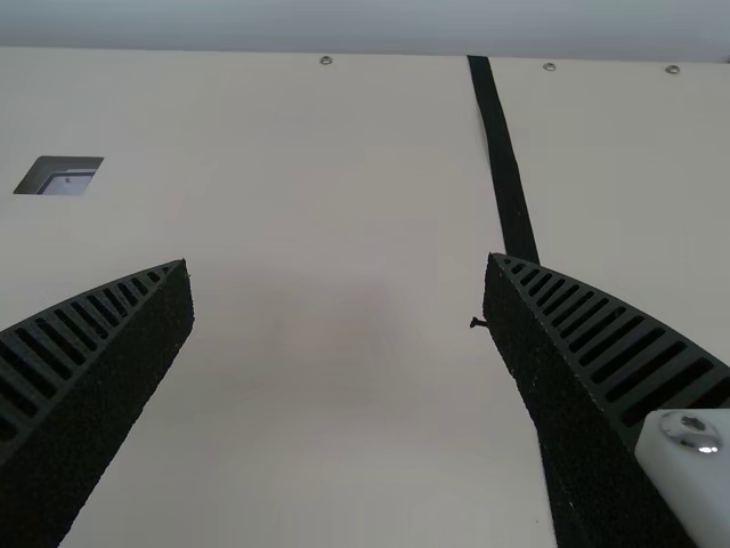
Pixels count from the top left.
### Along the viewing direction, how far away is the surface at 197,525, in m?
0.228

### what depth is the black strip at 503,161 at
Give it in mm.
400

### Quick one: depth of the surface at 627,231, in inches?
14.0

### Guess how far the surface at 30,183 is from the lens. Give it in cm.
38.1

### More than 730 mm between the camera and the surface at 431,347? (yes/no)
No.

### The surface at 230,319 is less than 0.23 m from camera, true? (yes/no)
No.

